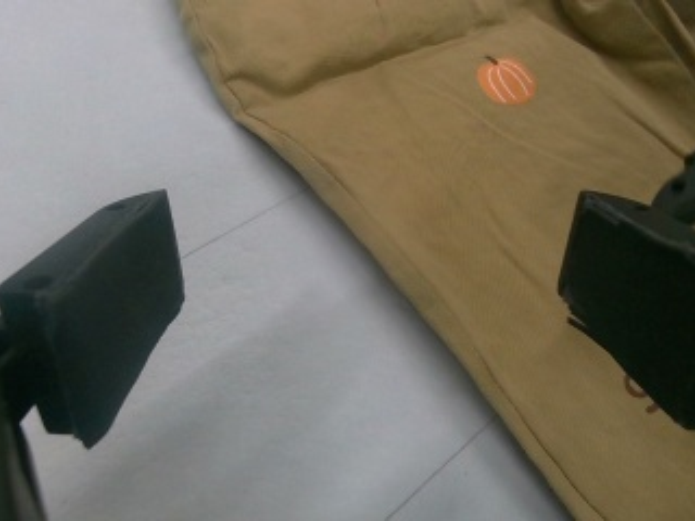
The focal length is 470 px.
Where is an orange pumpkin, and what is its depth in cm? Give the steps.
Pixel: (507, 79)
Edges: (478, 80), (533, 80)
Apparent size = 533 − 478 = 55 px
Actual size ≈ 2.4 cm
Depth = focal length × actual size / apparent size = 470 × 2.4 / 55 = 20.5 cm
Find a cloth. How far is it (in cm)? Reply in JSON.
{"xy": [487, 205], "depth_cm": 16.6}
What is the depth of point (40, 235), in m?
0.143
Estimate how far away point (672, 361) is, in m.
0.072
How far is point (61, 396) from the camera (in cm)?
6.6
